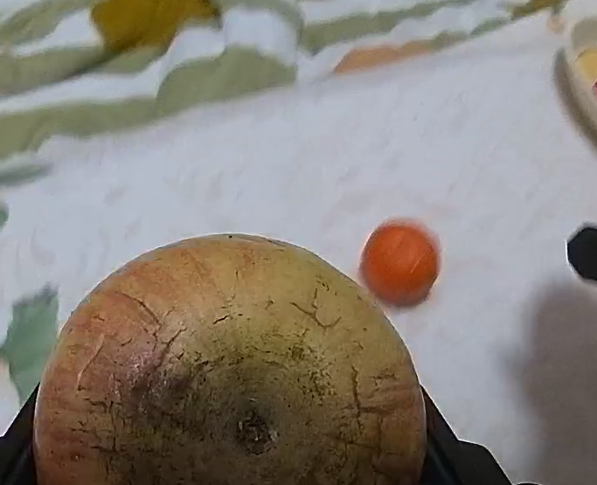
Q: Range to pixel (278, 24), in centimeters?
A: Estimated at 57.5 centimeters.
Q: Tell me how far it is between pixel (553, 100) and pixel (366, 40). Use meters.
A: Somewhere around 0.352 meters.
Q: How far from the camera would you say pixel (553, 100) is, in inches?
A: Maybe 14.0 inches.
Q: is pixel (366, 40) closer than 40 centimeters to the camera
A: no
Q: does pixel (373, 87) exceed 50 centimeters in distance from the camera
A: no
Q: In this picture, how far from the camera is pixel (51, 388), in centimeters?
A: It's roughly 7.1 centimeters from the lens.
